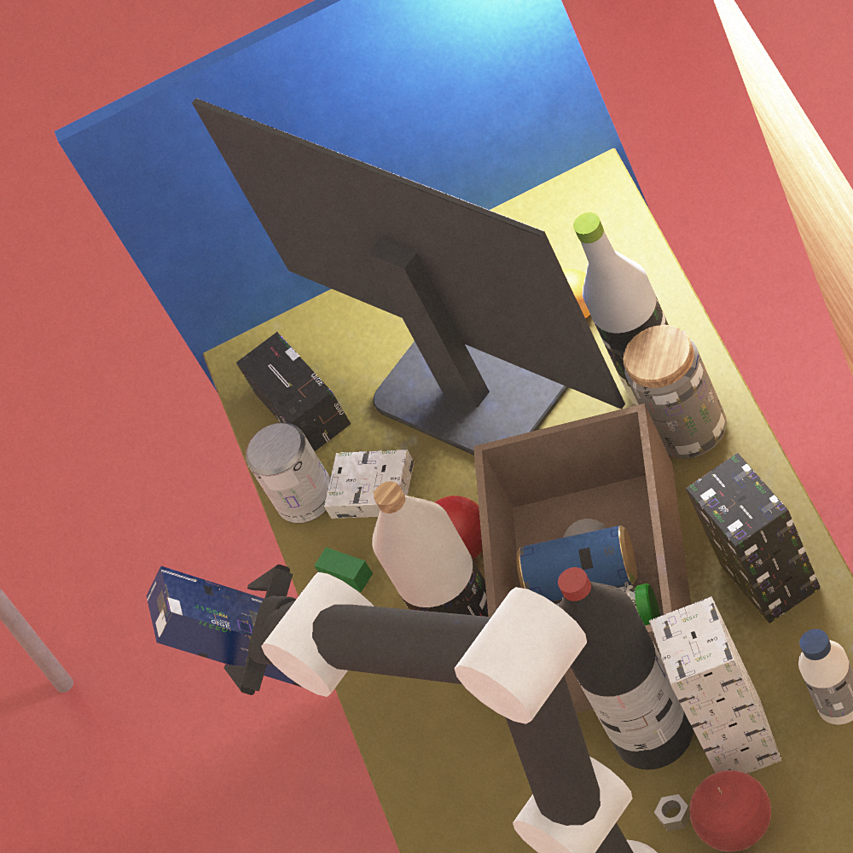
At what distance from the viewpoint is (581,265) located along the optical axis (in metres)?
3.792

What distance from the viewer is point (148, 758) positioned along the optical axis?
4.528 m

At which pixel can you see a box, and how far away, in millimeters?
(715, 688), 3176 millimeters

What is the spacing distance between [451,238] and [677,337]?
0.280 meters

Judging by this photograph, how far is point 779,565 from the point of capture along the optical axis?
131.81 inches

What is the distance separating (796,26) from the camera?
194.89 inches

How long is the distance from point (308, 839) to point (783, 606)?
117.0 centimetres

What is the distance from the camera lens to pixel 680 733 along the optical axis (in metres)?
3.326

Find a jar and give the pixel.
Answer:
[675,391]

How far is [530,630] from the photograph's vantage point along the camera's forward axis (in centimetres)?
278.4

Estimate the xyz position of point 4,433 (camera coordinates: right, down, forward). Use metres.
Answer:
(-0.672, 0.012, 4.992)

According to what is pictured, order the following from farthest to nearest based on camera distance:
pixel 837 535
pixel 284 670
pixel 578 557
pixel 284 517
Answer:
pixel 837 535 > pixel 284 517 > pixel 578 557 > pixel 284 670

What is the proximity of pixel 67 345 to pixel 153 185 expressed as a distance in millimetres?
1409

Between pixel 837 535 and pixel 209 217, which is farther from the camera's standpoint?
pixel 837 535

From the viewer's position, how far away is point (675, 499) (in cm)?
352.9

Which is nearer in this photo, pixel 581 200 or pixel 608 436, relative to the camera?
pixel 608 436

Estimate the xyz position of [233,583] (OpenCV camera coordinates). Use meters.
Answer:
(-0.287, 0.234, 4.665)

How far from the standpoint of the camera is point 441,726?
11.379 ft

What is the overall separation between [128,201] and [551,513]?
62.3 cm
